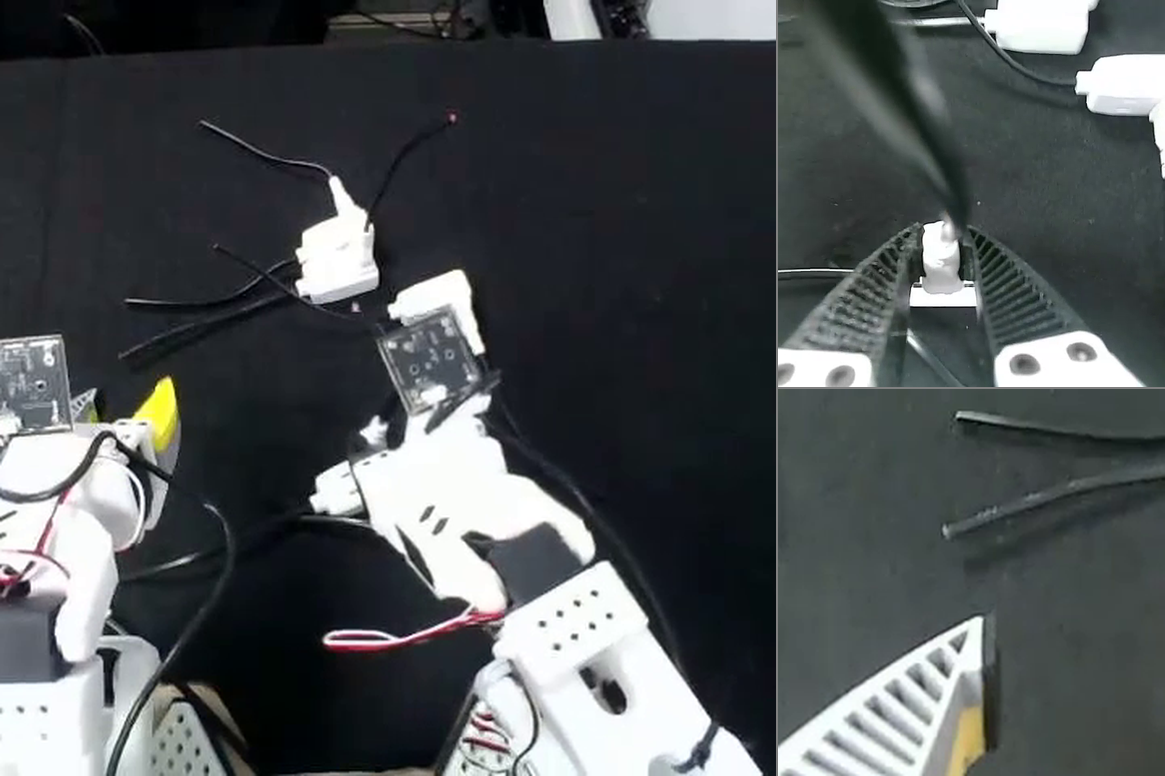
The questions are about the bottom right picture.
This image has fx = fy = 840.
- Looking at this photo, what's the depth of pixel [947, 753]? Tell me briefly.
- In camera coordinates, pixel [947, 753] has a depth of 0.108 meters.
- From pixel [947, 753], how far is pixel [1093, 532]? Tell me briefly.
- A string stretched from pixel [947, 753] to pixel [1093, 532] would measure 0.161 meters.
- What is the Euclidean distance between pixel [891, 727] and pixel [1008, 464]? Tell me briefly.
- The straight-line distance between pixel [891, 727] and pixel [1008, 464] is 0.173 meters.
- At what distance from the camera does pixel [1008, 464] appear? Tell me briefly.
- From the lens, pixel [1008, 464] is about 0.269 meters away.
- How long would a straight line from pixel [1047, 423] to pixel [806, 454] be? Tell me briefly.
- Taking depth into account, pixel [1047, 423] and pixel [806, 454] are 0.079 meters apart.
- Say the depth of pixel [1093, 532]. Tell me briefly.
- Seen from the camera, pixel [1093, 532] lies at a depth of 0.260 meters.
- From this vantage point, how far off is pixel [1047, 423]? Tell me briefly.
- Relative to the camera, pixel [1047, 423] sits at a depth of 0.276 meters.
- Which is the more distant of pixel [1063, 595] and pixel [891, 727]? Tell me briefly.
- Measured from the camera, the farther of pixel [1063, 595] and pixel [891, 727] is pixel [1063, 595].
